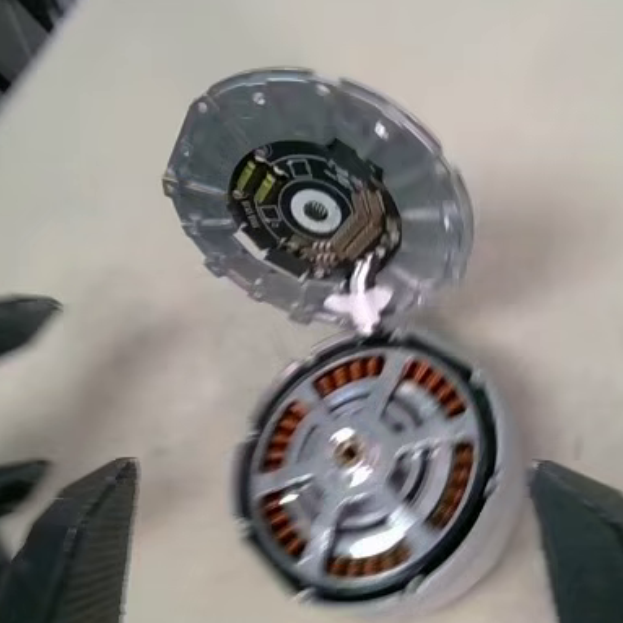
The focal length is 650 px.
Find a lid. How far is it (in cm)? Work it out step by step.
Pixel: (313, 194)
Edges: (182, 130), (462, 269)
Apparent span = √((462 - 182)² + (269 - 130)²) = 313 px
Physical span ≈ 8.9 cm
Distance = focal length × physical span / apparent span = 650 × 8.9 / 313 = 18.5 cm
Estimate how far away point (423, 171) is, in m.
0.167
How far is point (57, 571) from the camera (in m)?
0.074
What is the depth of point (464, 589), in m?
0.176
